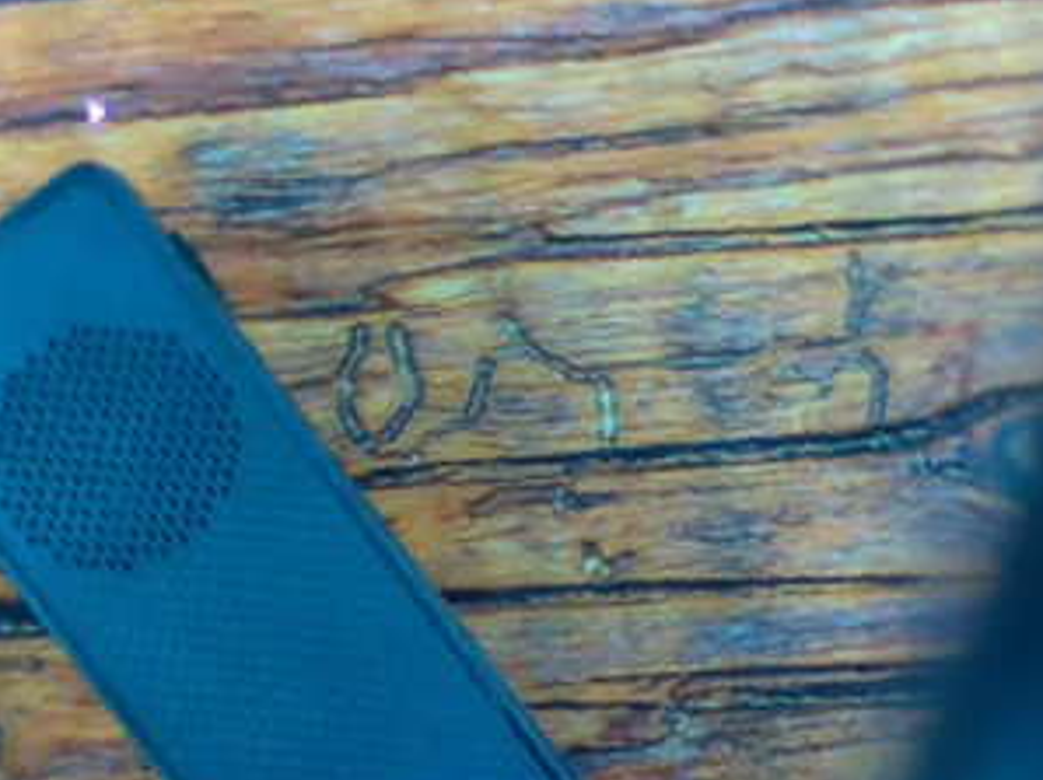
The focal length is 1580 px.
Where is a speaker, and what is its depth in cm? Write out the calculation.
Pixel: (120, 452)
Edges: (130, 733), (389, 542)
Apparent span = √((389 - 130)² + (733 - 542)²) = 322 px
Actual span ≈ 5.8 cm
Distance = focal length × actual span / apparent span = 1580 × 5.8 / 322 = 28.5 cm
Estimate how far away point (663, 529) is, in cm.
33.7
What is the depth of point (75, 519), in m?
0.284
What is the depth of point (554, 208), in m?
0.334
